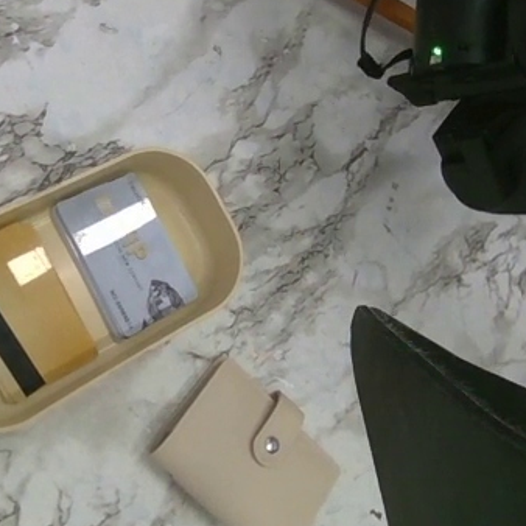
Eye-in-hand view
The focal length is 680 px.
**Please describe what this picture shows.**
The picture shows a beige tray with rounded corners holding cards, a closed beige holder with a snap fastener, and dark equipment parts at the right, all seen against a marble-patterned surface.

**Give me the width of the tan card holder at (245, 455), please. Measure in millimetres. Answer in a sentence.**
The span of the tan card holder at (245, 455) from edge to edge is 105 millimetres.

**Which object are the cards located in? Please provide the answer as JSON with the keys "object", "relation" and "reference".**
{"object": "cards", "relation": "in", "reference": "beige tray"}

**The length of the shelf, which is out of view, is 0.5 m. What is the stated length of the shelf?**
0.5 m

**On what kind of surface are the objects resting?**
A white and grey marble-patterned surface.

